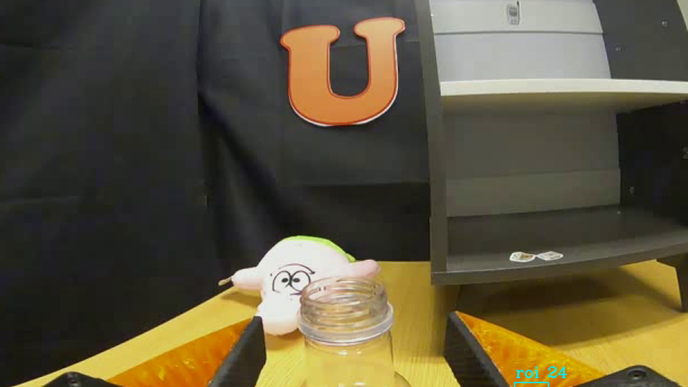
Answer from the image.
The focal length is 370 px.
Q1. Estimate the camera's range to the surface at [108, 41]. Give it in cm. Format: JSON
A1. {"result_cm": 62.8}

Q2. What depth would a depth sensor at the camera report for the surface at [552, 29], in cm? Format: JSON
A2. {"result_cm": 49.8}

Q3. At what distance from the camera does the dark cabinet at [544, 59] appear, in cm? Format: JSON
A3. {"result_cm": 51.3}

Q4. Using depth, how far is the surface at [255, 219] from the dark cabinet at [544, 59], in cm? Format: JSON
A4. {"result_cm": 76.9}

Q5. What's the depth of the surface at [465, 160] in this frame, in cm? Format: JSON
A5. {"result_cm": 56.0}

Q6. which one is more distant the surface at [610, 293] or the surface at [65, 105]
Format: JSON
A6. {"result": "surface at [65, 105]"}

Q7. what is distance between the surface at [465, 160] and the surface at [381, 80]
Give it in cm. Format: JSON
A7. {"result_cm": 32.0}

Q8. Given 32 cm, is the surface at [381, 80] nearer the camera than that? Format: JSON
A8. {"result": false}

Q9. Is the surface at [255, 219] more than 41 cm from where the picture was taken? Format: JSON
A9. {"result": true}

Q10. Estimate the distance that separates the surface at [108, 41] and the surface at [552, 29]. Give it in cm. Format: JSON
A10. {"result_cm": 93.3}

